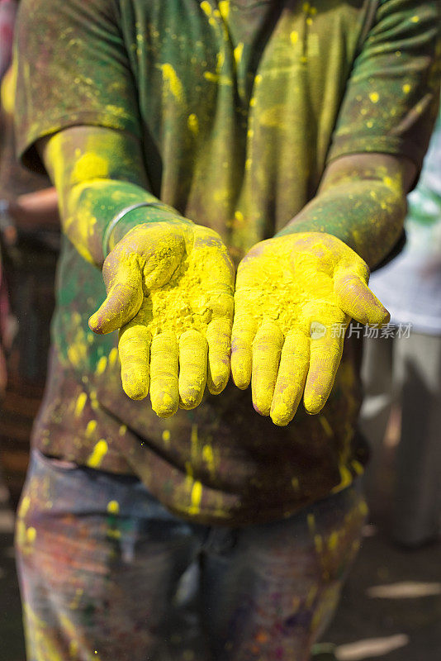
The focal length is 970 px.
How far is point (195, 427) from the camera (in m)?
1.018
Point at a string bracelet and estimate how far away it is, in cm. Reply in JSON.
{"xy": [122, 216], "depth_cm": 92.8}
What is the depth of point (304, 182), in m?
1.034
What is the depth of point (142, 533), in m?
1.053
